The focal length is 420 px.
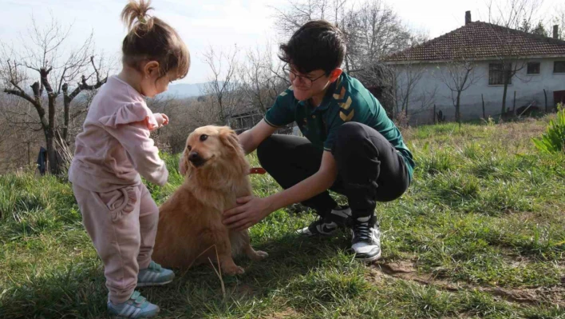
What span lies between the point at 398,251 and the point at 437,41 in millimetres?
28656

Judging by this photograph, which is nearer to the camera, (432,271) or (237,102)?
(432,271)

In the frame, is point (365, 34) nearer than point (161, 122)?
No

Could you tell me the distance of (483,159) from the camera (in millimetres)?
4734

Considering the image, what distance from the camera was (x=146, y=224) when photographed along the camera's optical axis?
7.66ft

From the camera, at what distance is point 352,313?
2057 millimetres

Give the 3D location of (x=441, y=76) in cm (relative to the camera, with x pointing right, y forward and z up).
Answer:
(993, 2611, 518)

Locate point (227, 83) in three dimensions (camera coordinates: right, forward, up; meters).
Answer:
(-3.18, 24.34, 4.41)

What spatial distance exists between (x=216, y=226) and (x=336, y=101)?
3.52ft

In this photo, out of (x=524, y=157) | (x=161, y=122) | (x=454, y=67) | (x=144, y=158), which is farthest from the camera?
(x=454, y=67)

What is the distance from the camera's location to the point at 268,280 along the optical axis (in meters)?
2.46

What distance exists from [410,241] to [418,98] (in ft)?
81.1

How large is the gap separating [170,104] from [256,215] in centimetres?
3355

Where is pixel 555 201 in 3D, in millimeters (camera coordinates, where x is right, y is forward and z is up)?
(2275, 3484, -345)

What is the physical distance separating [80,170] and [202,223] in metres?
0.80

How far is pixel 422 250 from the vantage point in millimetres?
2760

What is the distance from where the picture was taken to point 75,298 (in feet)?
7.29

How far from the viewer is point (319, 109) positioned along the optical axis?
108 inches

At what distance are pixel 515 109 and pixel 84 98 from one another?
82.2 ft

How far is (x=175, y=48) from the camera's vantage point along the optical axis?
6.77ft

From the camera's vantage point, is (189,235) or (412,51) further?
(412,51)

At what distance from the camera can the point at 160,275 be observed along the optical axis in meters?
2.40

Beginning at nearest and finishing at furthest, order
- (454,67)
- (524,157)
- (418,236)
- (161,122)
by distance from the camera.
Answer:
1. (161,122)
2. (418,236)
3. (524,157)
4. (454,67)
